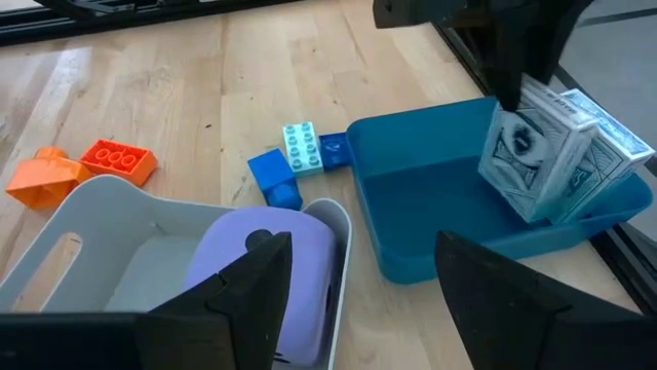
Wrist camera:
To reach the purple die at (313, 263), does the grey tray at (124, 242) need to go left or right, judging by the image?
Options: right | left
right
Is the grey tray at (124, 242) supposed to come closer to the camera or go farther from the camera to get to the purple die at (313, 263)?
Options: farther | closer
closer
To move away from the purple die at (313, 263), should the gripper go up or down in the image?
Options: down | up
up
